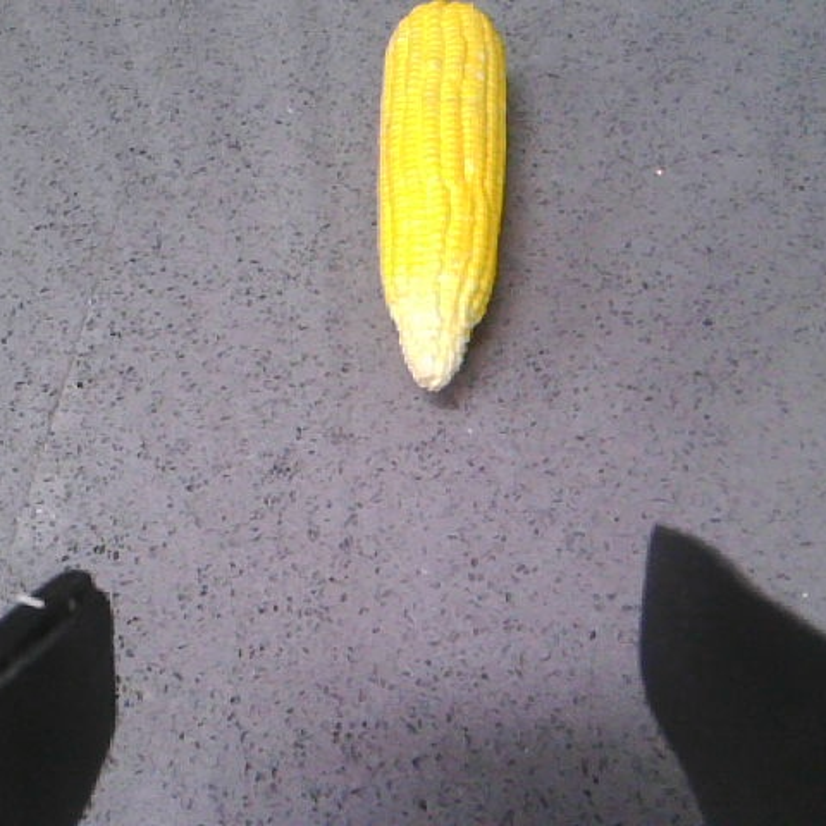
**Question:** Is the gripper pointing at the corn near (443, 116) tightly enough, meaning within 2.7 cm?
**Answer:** no

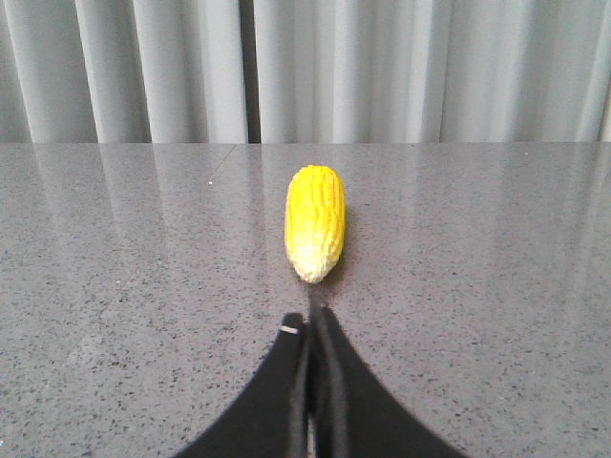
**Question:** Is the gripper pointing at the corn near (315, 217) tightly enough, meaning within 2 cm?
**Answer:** no

